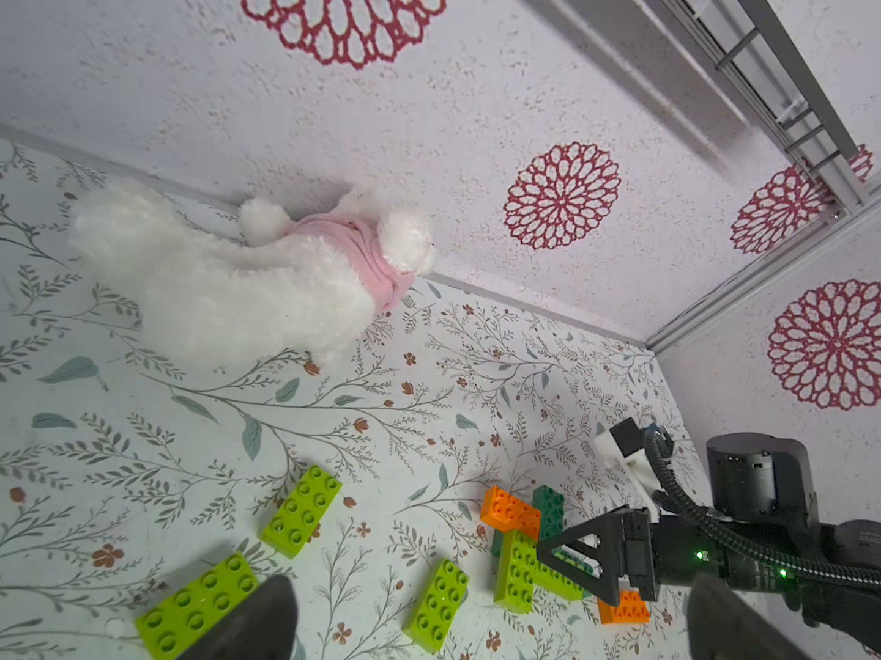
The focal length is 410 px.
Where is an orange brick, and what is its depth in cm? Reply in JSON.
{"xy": [508, 513], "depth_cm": 43.5}
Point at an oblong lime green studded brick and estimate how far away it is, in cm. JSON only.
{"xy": [442, 597], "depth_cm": 36.8}
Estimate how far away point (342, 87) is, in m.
0.422
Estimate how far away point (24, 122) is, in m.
0.386
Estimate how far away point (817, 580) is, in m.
0.292
